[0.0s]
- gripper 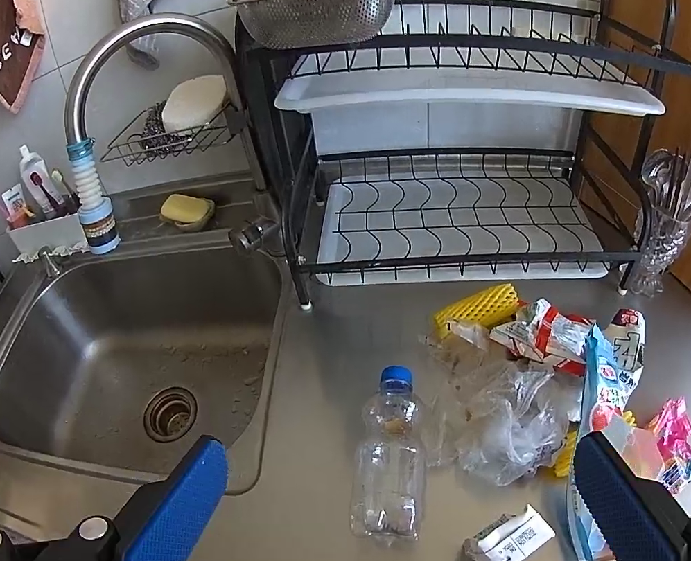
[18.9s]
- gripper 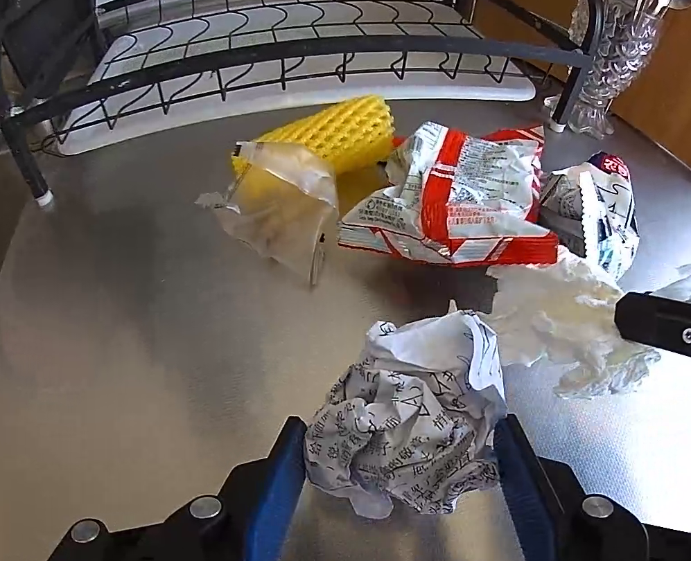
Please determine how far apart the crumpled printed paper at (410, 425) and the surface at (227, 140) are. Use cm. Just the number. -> 24.7
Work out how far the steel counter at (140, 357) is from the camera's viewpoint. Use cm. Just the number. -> 18.1
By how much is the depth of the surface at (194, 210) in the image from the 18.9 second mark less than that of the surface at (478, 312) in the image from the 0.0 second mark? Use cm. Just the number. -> 18.6
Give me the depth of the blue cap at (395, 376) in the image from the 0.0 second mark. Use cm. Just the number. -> 37.6
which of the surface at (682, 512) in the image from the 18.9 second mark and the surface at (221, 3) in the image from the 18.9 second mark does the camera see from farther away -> surface at (221, 3) in the image from the 18.9 second mark
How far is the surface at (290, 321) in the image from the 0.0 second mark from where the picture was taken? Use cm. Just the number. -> 50.0
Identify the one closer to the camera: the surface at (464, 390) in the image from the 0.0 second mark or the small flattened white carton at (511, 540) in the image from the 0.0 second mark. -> small flattened white carton at (511, 540) in the image from the 0.0 second mark
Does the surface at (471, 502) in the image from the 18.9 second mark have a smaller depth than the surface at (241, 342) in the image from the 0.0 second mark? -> Yep.
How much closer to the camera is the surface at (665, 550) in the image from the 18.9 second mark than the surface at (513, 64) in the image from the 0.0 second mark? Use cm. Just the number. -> 30.1
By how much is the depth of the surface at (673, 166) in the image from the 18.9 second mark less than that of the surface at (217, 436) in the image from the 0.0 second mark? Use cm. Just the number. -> 34.5
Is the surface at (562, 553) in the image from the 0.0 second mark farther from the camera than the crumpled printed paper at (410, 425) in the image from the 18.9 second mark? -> Yep.
